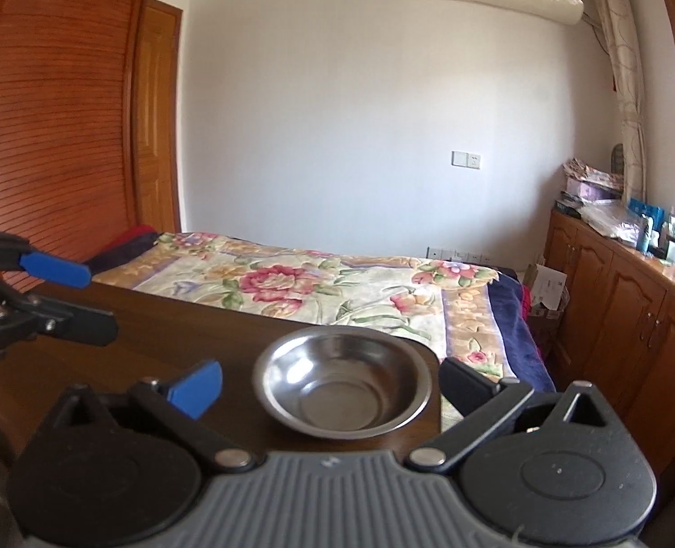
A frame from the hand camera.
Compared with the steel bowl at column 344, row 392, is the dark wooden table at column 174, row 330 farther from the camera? Yes
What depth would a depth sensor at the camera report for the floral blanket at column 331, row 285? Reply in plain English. It's about 111.1 cm away.
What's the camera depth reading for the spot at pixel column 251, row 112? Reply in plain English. 190.9 cm or so.
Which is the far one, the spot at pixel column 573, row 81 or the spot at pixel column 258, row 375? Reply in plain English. The spot at pixel column 573, row 81 is the farther one.
